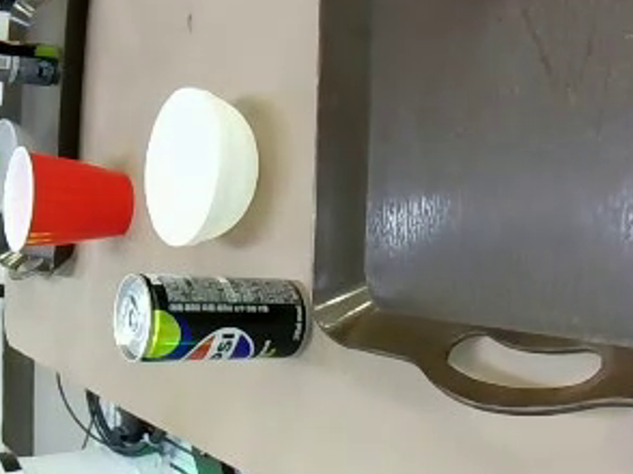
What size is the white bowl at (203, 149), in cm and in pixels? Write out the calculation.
True span ≈ 10.4 cm
Edges: (201, 91), (201, 242)
Span in the image = 242 - 91 = 151 px
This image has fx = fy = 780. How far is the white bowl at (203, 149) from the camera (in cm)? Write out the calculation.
Distance from the camera = focal length × true span / span in the image = 780 × 10.4 / 151 = 53.7 cm
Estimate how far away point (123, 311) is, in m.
0.460
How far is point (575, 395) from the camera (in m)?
0.296
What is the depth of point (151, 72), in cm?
70.5
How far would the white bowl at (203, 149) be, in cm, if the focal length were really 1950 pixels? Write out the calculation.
Distance from the camera = focal length × true span / span in the image = 1950 × 10.4 / 151 = 134.3 cm
